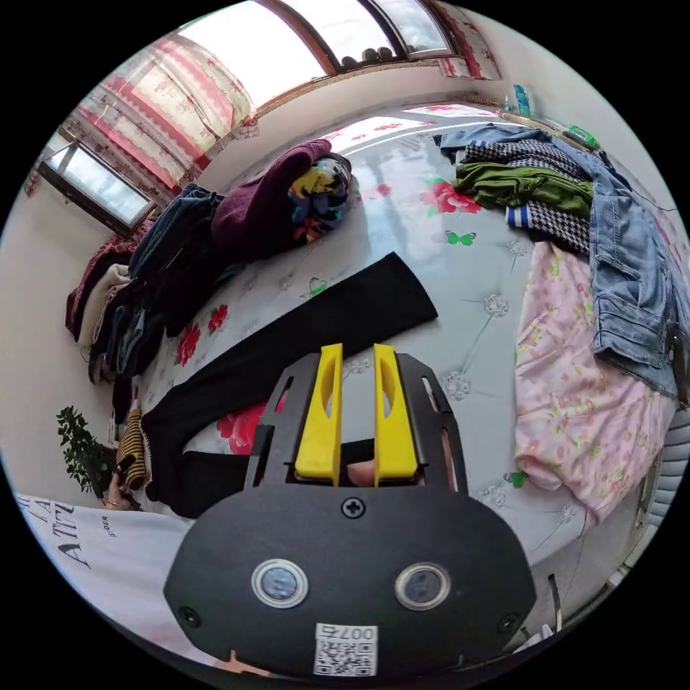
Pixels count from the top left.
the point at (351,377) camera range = 0.273 metres.
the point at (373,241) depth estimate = 0.347 metres.
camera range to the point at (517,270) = 0.222 metres.
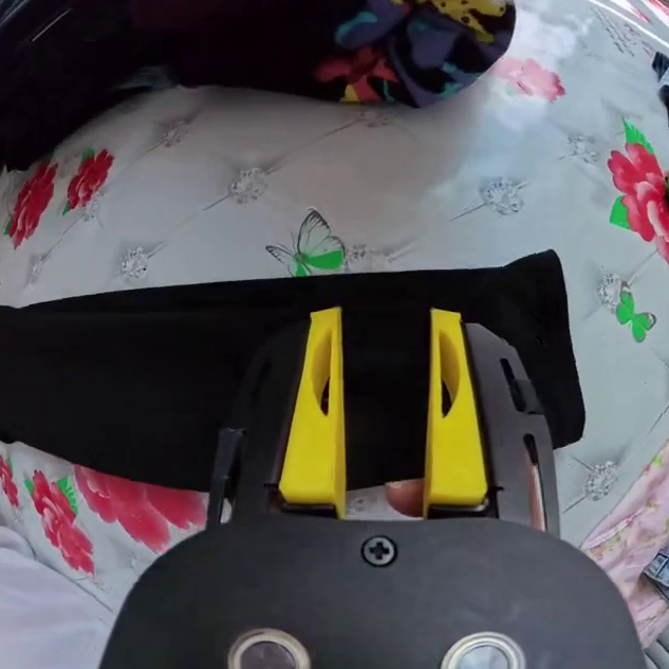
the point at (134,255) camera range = 0.234 metres.
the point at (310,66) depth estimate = 0.187 metres.
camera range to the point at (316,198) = 0.212 metres.
